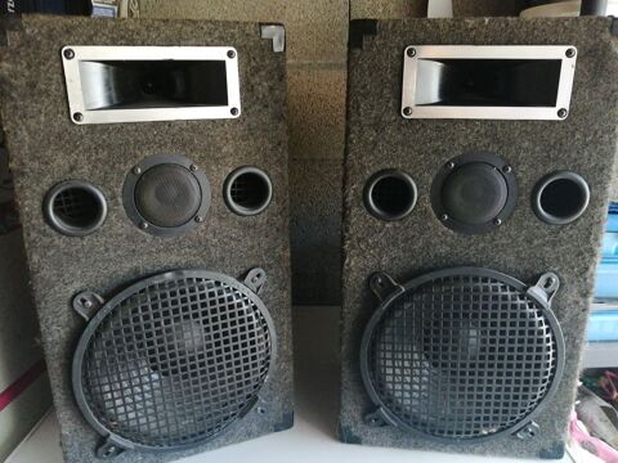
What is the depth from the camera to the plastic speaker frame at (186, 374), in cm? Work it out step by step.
Edge pixels: (71, 362), (275, 362)
Physical size across the view ≈ 27.8 cm
Size in pixels = 275 - 71 = 204 px
Focal length ≈ 460 px
Depth = focal length × physical size / size in pixels = 460 × 27.8 / 204 = 62.7 cm
